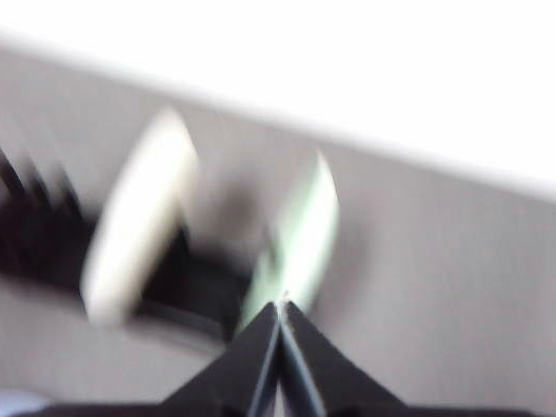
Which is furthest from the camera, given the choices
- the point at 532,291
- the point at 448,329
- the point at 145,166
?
the point at 532,291

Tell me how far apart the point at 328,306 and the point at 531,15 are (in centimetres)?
41.9

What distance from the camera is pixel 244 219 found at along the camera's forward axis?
0.63m

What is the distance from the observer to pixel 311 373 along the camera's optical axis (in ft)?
0.29

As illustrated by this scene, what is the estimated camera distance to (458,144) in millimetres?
722

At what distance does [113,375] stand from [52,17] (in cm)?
65.9

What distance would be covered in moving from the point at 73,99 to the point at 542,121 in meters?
0.70

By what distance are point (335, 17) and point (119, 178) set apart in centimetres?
36.7

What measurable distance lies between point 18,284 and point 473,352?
1.685 feet

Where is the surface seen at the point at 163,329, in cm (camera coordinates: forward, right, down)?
(51.4, -12.4, 13.1)

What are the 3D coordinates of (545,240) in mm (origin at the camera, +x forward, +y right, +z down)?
(651, 368, 44)

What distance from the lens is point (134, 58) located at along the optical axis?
837mm

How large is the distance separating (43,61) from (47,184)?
0.30 m

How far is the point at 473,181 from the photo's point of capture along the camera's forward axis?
719 mm

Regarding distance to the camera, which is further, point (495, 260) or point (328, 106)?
point (328, 106)

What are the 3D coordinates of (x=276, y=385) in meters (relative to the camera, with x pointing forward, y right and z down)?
(0.114, 0.000, 0.043)

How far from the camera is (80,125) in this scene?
2.380ft

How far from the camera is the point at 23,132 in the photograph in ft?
2.32

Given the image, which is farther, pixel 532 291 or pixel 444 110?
pixel 444 110

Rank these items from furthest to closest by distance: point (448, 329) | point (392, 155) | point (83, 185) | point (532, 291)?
point (392, 155), point (83, 185), point (532, 291), point (448, 329)

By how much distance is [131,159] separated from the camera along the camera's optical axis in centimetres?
68.4

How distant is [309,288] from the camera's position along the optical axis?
0.38 meters

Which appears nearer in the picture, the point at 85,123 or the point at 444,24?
the point at 444,24
